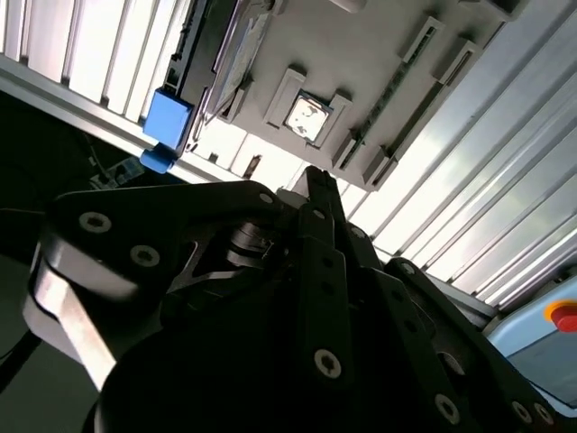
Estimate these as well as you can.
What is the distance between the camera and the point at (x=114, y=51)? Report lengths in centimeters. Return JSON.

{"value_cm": 32.5}

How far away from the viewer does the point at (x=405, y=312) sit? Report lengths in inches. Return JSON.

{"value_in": 3.5}

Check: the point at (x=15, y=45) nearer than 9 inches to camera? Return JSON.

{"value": false}

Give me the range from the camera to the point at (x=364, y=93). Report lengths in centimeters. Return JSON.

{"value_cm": 31.9}

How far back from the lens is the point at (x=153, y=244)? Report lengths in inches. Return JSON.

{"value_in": 3.1}

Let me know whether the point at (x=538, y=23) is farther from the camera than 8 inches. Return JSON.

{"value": true}

